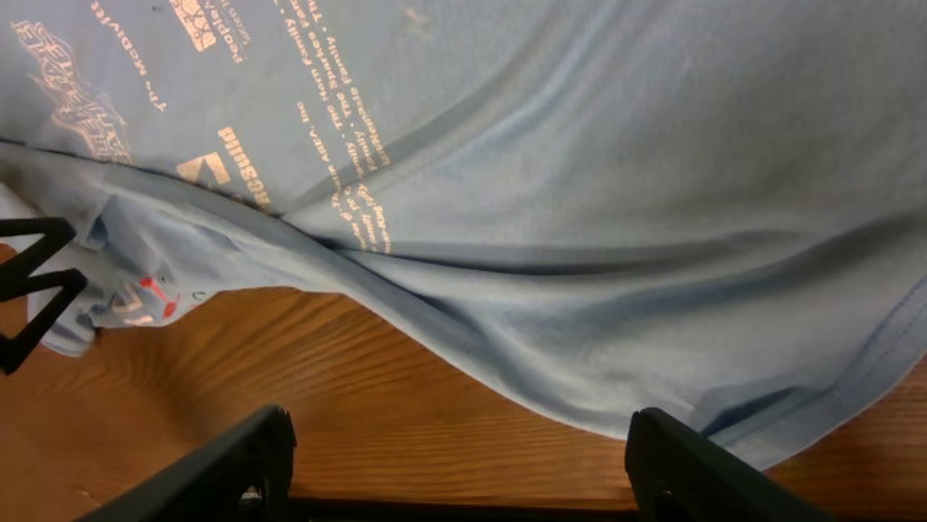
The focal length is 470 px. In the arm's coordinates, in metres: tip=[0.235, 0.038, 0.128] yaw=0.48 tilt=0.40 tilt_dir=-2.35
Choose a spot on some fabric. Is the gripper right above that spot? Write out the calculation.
Fabric: at (600, 183)
Where the gripper would land: (579, 185)
Error right in the image ~ 0.008 m
Error up in the image ~ 0.003 m
Image right, in the arm's axes = (cos(yaw), sin(yaw)) = (cos(0.48), sin(0.48)) = (0.887, 0.462)
Image up, in the arm's axes = (-sin(yaw), cos(yaw)) = (-0.462, 0.887)
Move = error right * image right + error up * image up = 0.008 * (0.887, 0.462) + 0.003 * (-0.462, 0.887) = (0.006, 0.006) m
Goal = tip + move = (0.235, 0.038) + (0.006, 0.006) = (0.241, 0.044) m
Length of the move = sqrt(0.006**2 + 0.006**2) = 0.008 m
Lined up (within 0.02 m)? 0.008 < 0.02, so yes
